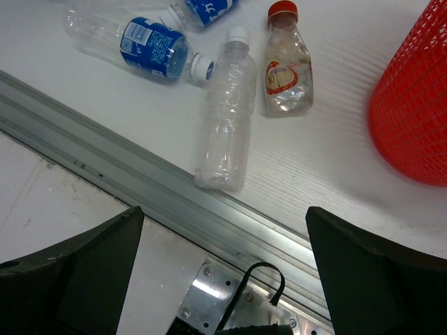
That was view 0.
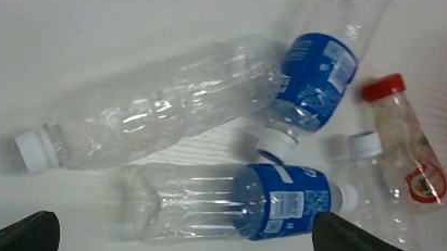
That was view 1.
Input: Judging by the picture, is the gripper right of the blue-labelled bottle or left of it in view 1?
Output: left
